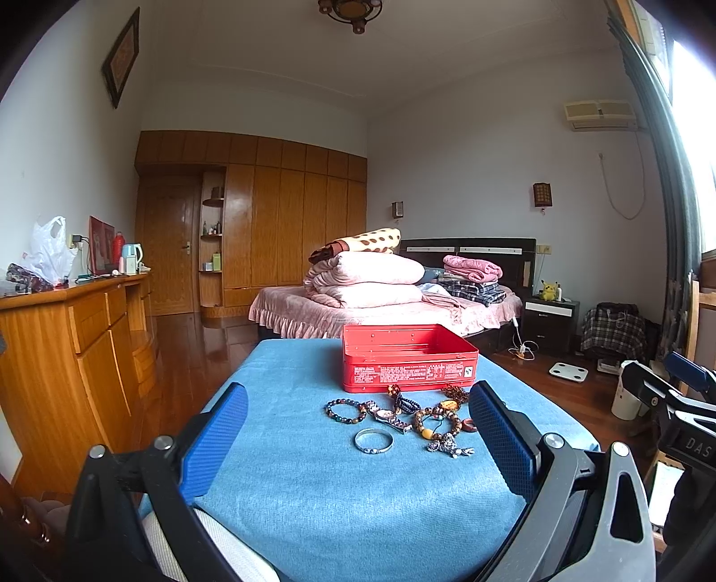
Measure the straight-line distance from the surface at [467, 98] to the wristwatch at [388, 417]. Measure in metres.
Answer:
3.83 m
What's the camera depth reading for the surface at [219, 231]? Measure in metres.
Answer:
3.25 m
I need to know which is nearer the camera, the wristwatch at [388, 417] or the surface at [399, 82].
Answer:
The wristwatch at [388, 417]
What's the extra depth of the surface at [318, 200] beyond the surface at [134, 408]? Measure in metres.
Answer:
2.91 m
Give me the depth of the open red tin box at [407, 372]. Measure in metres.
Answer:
0.45 m
